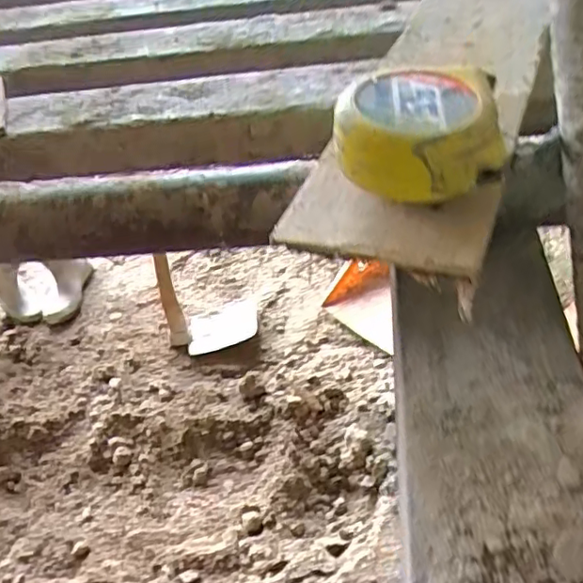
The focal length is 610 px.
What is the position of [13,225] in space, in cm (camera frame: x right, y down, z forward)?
(-14.0, -3.3, 30.6)

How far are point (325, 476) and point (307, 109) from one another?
1.15 meters

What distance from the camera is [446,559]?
0.635ft

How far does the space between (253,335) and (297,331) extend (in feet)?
0.41

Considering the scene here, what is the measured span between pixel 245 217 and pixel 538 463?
16.7 centimetres

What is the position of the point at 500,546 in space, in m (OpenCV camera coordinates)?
(0.067, 0.081, 0.193)

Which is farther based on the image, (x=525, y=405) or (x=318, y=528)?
(x=318, y=528)

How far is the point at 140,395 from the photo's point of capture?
5.138ft

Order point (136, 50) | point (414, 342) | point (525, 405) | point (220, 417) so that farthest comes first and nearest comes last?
point (220, 417) → point (136, 50) → point (414, 342) → point (525, 405)

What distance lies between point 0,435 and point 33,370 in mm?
214

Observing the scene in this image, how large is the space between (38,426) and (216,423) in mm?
458

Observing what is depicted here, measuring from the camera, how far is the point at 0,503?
1.38 m

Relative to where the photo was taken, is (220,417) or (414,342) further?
(220,417)

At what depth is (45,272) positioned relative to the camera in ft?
5.88

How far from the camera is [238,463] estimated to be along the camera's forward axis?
56.06 inches

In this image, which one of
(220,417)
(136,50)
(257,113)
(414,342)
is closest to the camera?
(414,342)

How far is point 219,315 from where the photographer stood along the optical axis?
177.7 cm

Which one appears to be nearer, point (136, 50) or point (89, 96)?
point (89, 96)

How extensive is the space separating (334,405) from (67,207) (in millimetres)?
1191

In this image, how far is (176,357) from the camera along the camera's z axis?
1671 millimetres

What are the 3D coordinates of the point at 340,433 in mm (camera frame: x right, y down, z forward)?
(114, 327, 1398)

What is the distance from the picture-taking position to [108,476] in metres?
1.43

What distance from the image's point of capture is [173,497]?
137.2 centimetres
